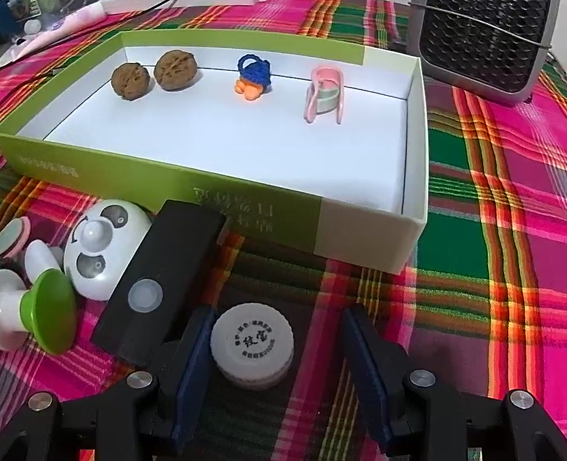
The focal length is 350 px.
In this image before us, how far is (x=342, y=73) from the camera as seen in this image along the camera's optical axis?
0.717ft

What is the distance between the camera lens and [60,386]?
0.105m

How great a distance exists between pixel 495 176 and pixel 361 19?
270 millimetres

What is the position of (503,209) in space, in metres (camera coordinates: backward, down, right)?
(-0.162, -0.011, 0.121)

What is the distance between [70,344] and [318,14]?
399 mm

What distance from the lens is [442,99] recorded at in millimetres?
229

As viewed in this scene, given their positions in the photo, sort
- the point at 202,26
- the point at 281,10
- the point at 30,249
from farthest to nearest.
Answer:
the point at 281,10
the point at 202,26
the point at 30,249

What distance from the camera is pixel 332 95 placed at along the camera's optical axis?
0.647ft

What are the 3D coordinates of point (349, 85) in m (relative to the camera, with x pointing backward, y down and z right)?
(-0.224, -0.101, 0.046)

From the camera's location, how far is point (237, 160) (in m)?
0.181

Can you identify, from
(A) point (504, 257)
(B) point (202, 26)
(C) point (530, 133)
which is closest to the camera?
(A) point (504, 257)

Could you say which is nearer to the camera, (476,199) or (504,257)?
(504,257)

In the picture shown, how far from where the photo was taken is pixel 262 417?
10.5 cm

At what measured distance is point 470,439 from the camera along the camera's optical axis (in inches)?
2.49

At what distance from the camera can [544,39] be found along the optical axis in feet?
0.563

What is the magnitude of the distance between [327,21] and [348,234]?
0.313m

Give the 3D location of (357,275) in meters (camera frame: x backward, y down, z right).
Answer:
(-0.139, 0.018, 0.030)

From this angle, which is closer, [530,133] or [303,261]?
[303,261]

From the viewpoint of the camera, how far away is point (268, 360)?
10.2cm

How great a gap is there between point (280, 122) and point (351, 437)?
170 millimetres

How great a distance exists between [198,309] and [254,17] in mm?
349

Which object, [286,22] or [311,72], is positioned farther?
[286,22]

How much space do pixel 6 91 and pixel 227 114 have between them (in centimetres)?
28.0
